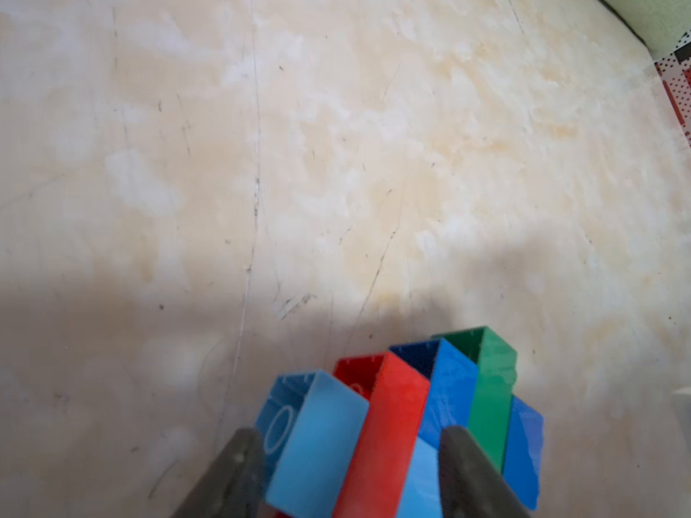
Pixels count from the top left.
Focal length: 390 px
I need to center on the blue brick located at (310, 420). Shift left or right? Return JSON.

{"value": "left"}

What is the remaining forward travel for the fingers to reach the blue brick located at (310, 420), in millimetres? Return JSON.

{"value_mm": 8}

